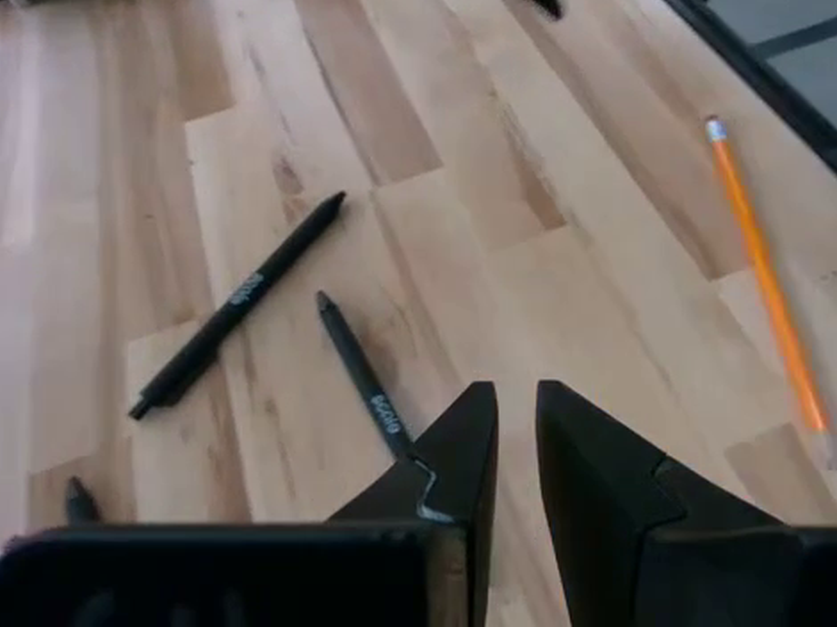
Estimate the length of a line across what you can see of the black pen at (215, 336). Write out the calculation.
Actual span ~ 14.0 cm
Endpoints: (138, 418), (343, 200)
Span in the image = sqrt((343 - 138)**2 + (418 - 200)**2) = 299 px
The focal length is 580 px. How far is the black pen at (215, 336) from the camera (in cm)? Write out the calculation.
Depth = focal length * actual span / span in the image = 580 * 14.0 / 299 = 27.2 cm
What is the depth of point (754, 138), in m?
0.309
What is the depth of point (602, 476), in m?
0.068
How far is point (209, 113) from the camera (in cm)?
34.9
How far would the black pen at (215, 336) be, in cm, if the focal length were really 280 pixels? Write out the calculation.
Depth = focal length * actual span / span in the image = 280 * 14.0 / 299 = 13.1 cm
